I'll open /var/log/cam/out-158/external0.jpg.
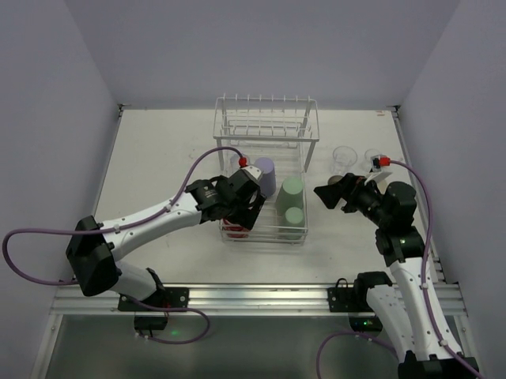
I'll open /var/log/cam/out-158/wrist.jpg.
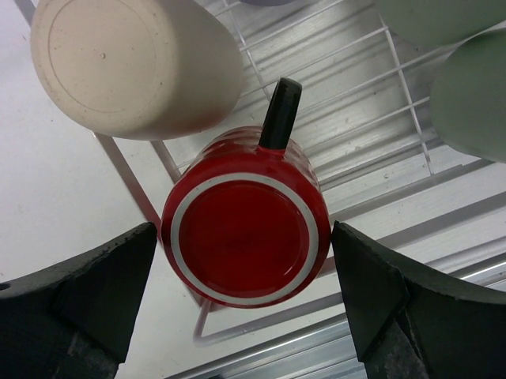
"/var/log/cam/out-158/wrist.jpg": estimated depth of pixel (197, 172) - 13 cm
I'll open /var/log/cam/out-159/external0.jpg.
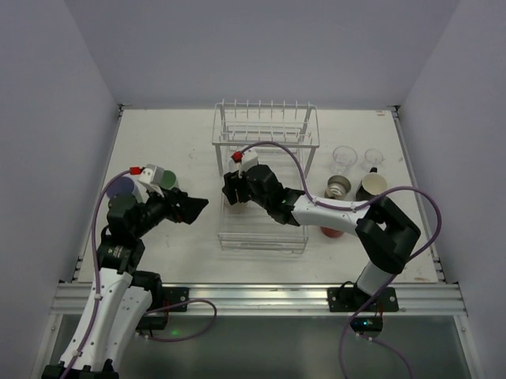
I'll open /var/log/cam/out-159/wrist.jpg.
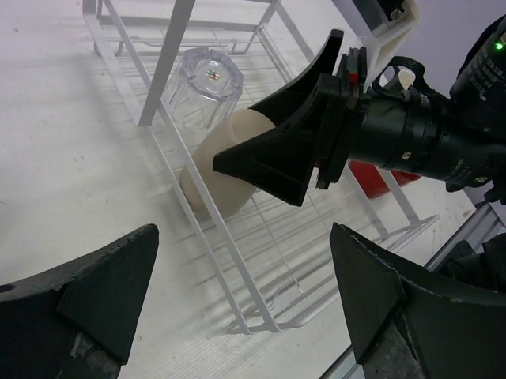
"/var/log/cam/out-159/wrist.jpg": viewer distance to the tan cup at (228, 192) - 29 cm
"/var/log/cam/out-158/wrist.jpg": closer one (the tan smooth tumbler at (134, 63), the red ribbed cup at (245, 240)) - the tan smooth tumbler
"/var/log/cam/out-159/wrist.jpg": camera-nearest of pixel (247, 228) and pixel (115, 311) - pixel (115, 311)
